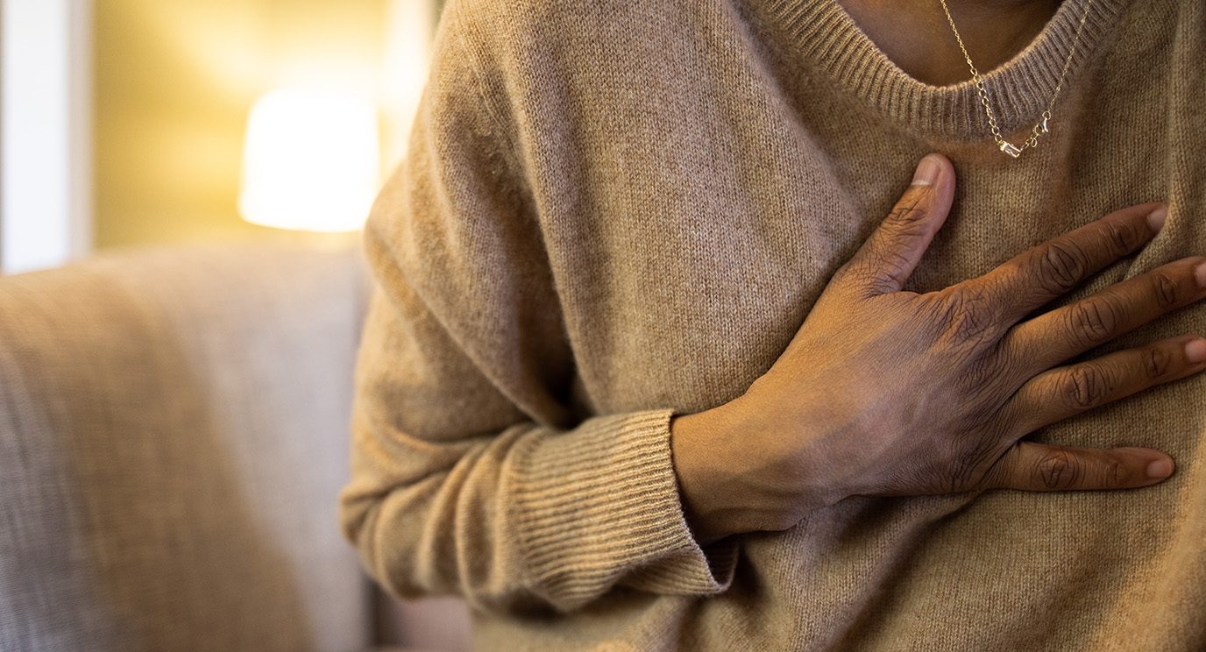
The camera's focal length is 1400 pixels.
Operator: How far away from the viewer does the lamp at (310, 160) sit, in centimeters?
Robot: Roughly 243.9 centimeters.
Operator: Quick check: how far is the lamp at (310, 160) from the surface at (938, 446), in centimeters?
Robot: Approximately 184.0 centimeters.
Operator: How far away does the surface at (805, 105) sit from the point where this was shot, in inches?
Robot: Close to 31.6 inches.
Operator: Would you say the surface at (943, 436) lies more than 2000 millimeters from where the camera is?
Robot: No
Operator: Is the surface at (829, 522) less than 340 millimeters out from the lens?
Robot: No
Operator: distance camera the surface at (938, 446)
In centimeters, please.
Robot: Estimated at 77.3 centimeters.
